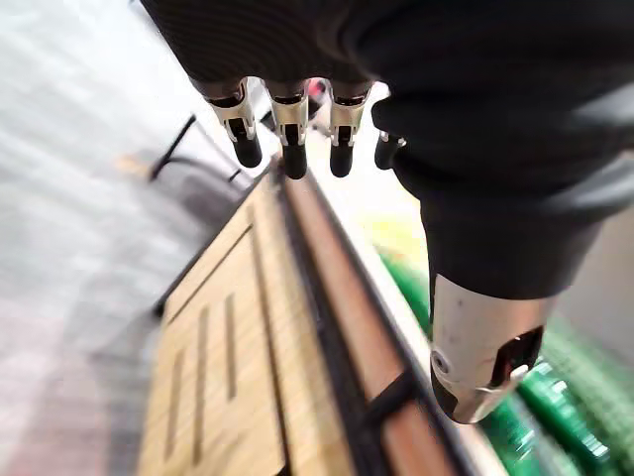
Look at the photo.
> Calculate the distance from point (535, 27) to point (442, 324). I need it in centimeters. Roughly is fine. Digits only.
6
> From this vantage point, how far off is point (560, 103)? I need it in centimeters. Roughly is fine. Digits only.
4
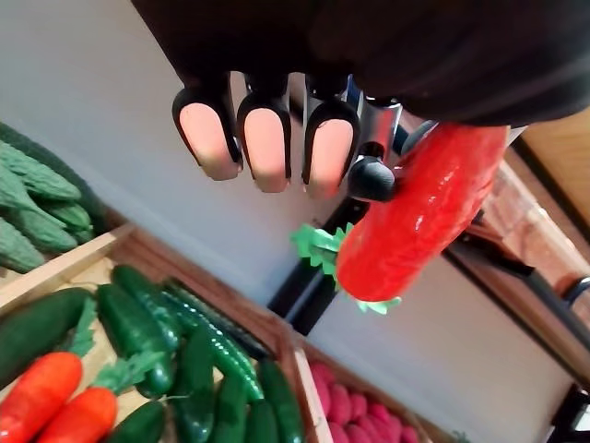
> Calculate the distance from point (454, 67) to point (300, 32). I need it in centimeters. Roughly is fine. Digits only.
3
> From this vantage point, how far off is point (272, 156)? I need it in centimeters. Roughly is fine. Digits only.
9
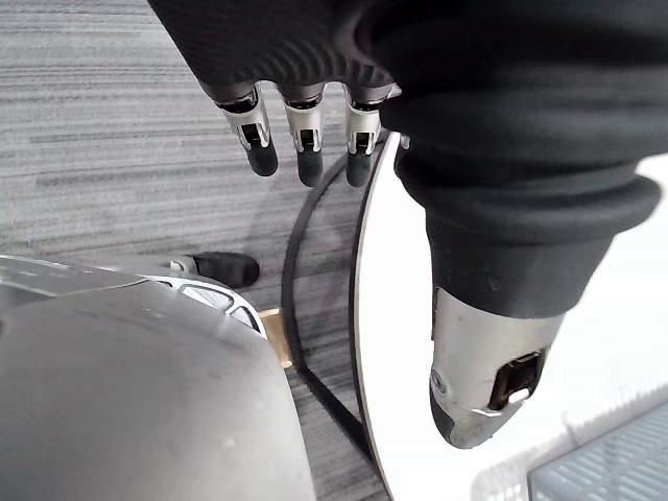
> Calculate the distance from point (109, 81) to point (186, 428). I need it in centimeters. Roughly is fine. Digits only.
66
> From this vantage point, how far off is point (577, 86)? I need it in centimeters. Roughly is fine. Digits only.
4
